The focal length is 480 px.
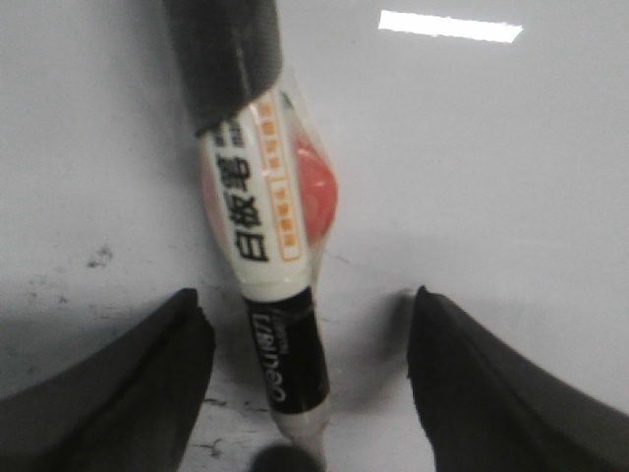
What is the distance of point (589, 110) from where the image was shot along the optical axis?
0.358 ft

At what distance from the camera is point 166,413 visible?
9.0 cm

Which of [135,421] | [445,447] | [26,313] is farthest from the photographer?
[26,313]

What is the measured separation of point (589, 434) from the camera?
0.065 m

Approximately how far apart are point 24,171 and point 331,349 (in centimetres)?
8.7

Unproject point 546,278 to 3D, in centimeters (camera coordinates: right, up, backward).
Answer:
(5.9, -1.7, -12.5)

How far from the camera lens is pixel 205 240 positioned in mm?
118

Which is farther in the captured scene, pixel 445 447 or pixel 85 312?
pixel 85 312

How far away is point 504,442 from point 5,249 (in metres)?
0.116

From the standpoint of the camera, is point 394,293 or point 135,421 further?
point 394,293

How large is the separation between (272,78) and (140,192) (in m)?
0.048

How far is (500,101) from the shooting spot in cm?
10.8

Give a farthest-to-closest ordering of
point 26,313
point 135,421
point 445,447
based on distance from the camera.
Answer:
point 26,313
point 445,447
point 135,421

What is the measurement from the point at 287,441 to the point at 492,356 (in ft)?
0.255

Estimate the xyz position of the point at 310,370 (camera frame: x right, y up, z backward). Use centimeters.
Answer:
(-0.1, -3.3, -10.3)

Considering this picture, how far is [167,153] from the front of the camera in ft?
0.363

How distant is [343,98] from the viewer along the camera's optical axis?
0.107 meters

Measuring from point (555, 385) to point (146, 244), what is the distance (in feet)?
0.301

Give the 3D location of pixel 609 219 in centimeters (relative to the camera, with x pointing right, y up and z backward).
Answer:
(7.2, -0.1, -11.9)

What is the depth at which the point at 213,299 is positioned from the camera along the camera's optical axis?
12.4 cm

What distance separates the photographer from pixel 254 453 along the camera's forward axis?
0.142 meters

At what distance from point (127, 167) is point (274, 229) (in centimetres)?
4.4

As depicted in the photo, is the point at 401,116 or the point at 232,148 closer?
the point at 232,148
